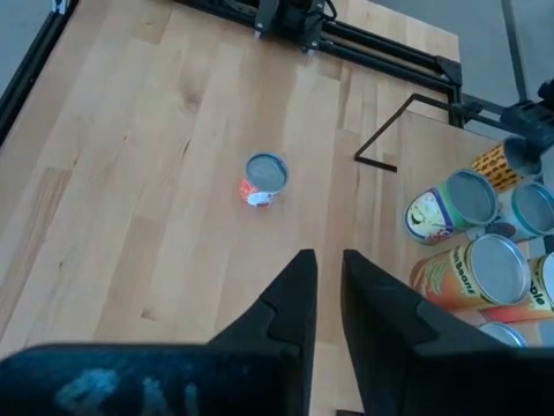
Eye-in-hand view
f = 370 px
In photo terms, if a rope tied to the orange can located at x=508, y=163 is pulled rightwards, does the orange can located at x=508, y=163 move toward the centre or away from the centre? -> away from the centre
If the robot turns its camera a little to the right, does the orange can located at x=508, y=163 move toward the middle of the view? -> yes
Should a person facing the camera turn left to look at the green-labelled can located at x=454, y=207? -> yes
